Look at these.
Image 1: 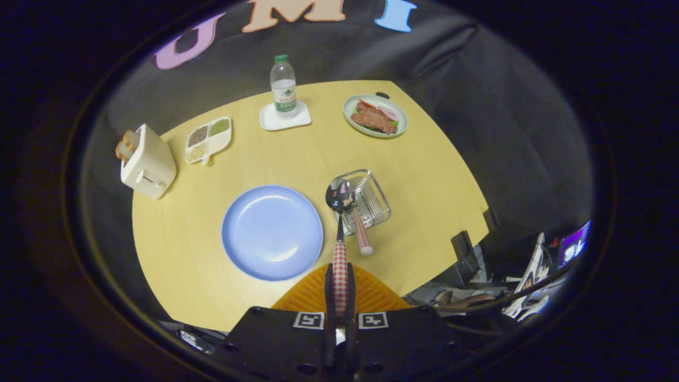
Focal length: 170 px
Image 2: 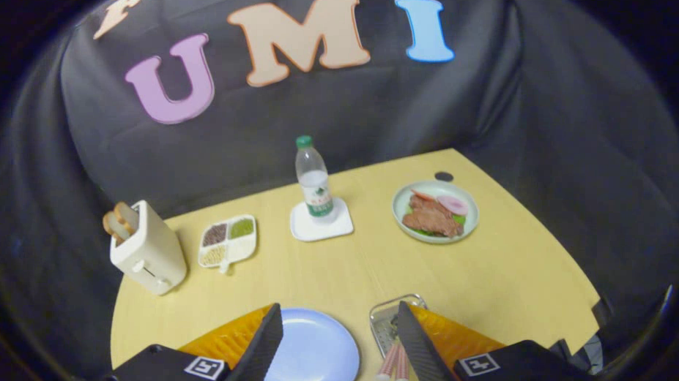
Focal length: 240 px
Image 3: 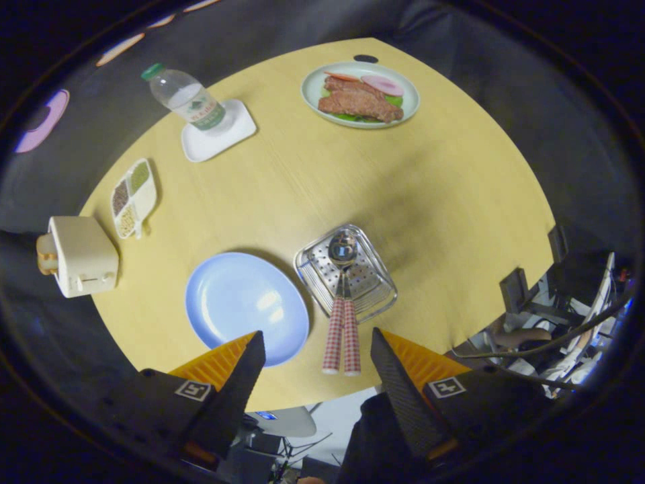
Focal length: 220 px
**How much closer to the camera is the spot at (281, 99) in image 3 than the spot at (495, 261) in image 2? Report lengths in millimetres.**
80 mm

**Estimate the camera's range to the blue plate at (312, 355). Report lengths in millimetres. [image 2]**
~297 mm

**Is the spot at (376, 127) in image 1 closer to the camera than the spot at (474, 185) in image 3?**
nope

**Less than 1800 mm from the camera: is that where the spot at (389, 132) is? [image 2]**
yep

